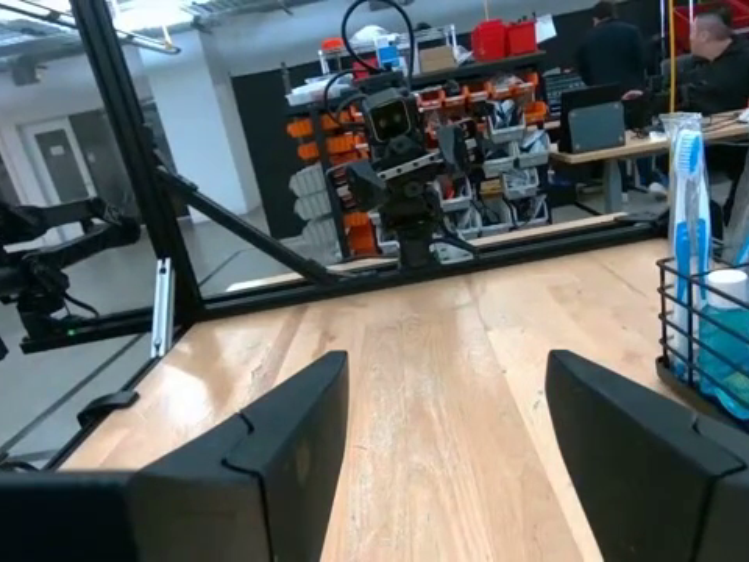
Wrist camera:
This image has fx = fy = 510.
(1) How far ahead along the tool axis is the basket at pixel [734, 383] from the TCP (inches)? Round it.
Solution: 7 inches.
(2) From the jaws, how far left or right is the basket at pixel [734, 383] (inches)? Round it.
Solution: Right 8 inches.
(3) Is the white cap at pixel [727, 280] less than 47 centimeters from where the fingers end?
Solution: Yes.
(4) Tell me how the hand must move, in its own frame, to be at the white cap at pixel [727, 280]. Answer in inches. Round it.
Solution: Right 8 inches, down 2 inches, forward 8 inches.
